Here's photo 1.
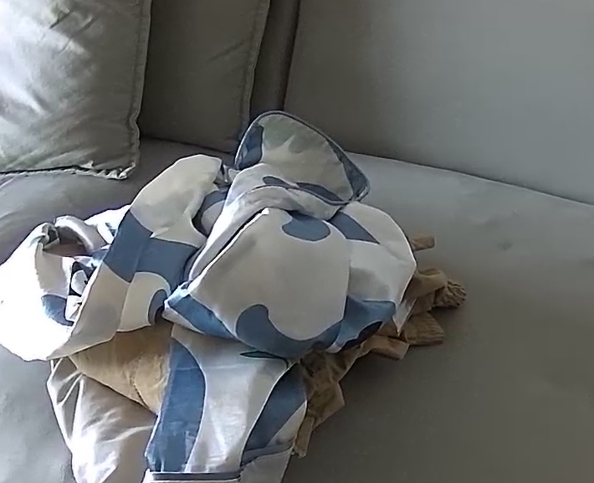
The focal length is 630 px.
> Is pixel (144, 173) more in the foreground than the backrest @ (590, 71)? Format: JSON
{"result": false}
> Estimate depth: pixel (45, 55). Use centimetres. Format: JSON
{"result_cm": 79.6}
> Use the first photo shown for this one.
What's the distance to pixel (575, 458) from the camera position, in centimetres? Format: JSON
{"result_cm": 35.1}
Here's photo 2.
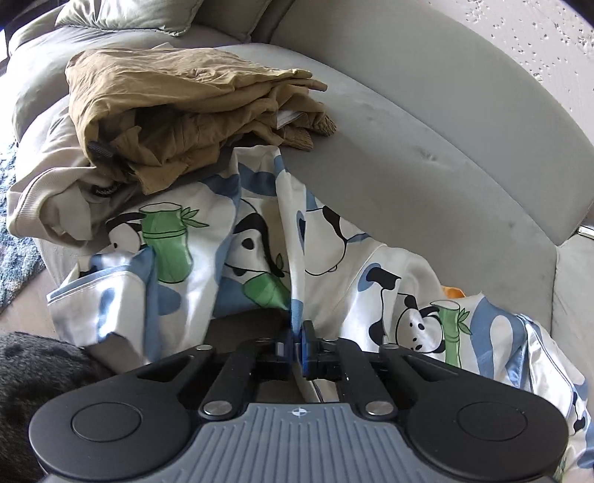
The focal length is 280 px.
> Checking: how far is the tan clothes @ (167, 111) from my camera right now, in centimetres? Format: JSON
{"result_cm": 16.7}
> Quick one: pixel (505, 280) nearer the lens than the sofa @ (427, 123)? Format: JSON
{"result": true}
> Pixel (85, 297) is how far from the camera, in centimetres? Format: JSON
{"result_cm": 10.3}
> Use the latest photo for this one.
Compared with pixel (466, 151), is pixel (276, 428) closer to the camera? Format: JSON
{"result": true}
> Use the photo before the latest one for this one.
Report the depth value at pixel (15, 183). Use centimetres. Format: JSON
{"result_cm": 81.8}
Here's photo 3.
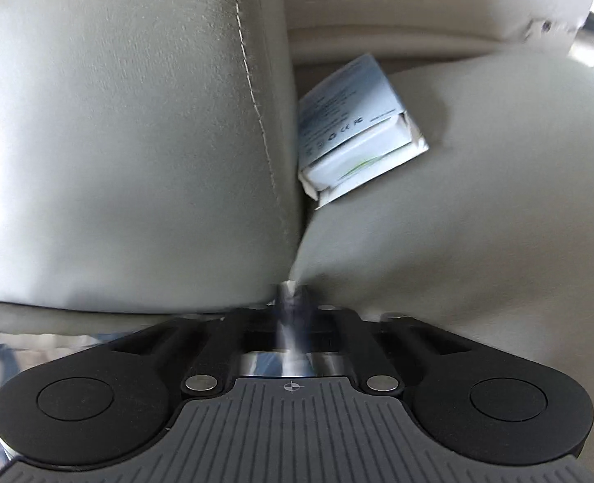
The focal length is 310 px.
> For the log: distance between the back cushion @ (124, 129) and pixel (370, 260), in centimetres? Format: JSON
{"result_cm": 12.0}
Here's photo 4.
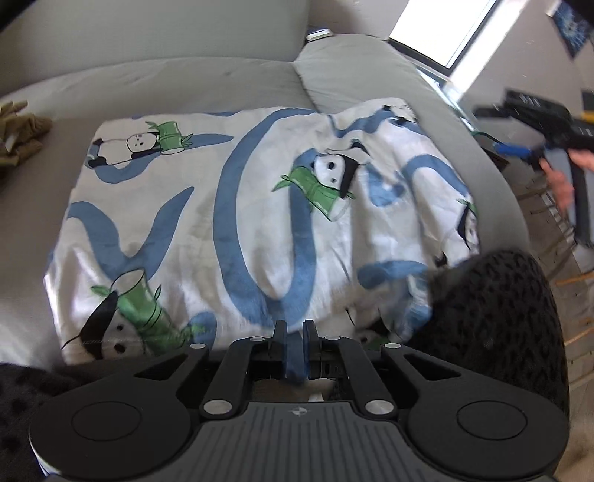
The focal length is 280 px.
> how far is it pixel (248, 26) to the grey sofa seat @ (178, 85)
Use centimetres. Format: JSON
{"result_cm": 27.9}
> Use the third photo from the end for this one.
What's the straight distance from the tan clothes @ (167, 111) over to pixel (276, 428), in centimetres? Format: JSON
{"result_cm": 20.9}
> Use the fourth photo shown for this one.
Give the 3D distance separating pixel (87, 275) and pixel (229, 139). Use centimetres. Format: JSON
{"result_cm": 19.8}
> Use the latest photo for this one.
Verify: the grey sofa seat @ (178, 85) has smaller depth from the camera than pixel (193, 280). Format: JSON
{"result": false}
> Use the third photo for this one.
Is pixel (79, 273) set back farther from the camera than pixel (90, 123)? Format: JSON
{"result": true}
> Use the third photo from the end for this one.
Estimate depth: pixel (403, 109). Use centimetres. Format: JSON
{"result_cm": 48.3}
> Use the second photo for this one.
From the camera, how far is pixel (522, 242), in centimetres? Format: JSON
{"result_cm": 35.6}
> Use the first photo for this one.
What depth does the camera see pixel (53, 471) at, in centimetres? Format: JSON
{"result_cm": 36.9}
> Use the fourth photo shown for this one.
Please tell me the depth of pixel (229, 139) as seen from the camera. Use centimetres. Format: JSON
{"result_cm": 26.6}
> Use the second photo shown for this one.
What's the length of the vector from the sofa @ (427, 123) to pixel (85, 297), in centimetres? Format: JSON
{"result_cm": 59.7}
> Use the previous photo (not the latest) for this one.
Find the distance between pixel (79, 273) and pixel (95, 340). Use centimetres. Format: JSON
{"result_cm": 5.5}
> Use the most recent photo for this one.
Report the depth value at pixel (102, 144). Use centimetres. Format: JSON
{"result_cm": 21.7}
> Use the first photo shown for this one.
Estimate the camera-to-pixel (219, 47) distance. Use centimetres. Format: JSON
{"result_cm": 84.2}
